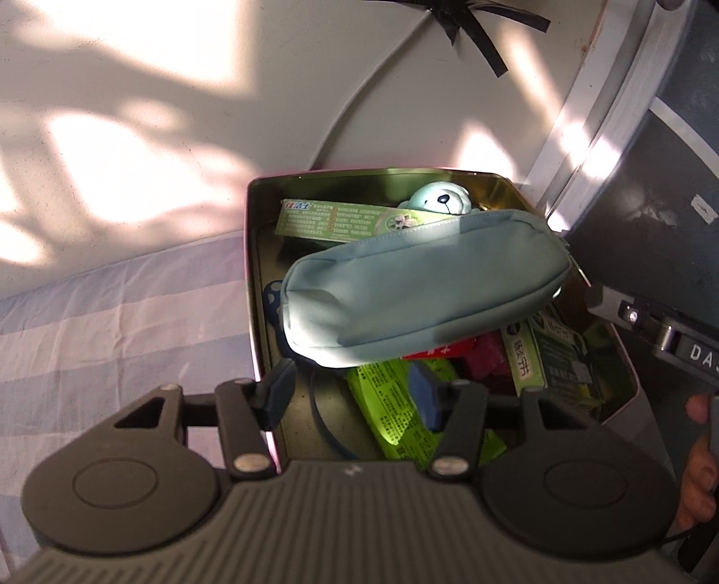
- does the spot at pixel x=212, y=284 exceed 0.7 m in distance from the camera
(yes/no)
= No
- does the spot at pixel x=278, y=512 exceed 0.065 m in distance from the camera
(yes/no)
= No
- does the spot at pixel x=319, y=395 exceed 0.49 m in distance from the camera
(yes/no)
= No
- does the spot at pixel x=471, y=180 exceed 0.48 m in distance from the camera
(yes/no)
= No
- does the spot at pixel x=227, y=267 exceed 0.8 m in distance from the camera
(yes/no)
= No
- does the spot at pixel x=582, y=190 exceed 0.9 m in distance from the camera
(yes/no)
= No
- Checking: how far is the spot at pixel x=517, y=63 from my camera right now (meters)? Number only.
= 0.287
